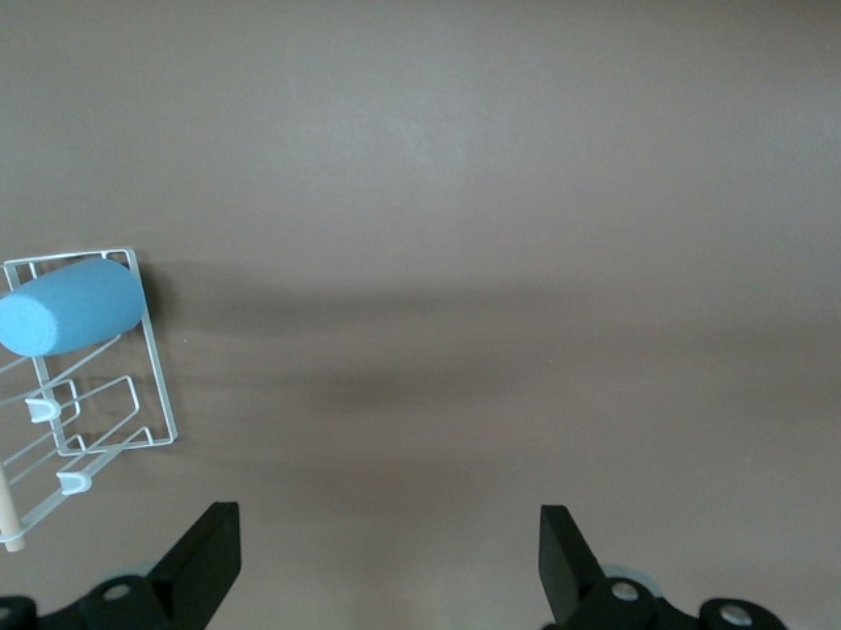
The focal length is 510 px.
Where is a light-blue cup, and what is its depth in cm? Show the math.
Location: (86, 302)
Edge pixels: (56, 270), (81, 346)
Apparent size = √((81 - 56)² + (346 - 270)²) = 80 px
Actual size ≈ 7.3 cm
Distance from the camera = focal length × actual size / apparent size = 510 × 7.3 / 80 = 46.5 cm
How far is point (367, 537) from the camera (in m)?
0.641
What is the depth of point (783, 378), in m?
0.605
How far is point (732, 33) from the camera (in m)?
0.512
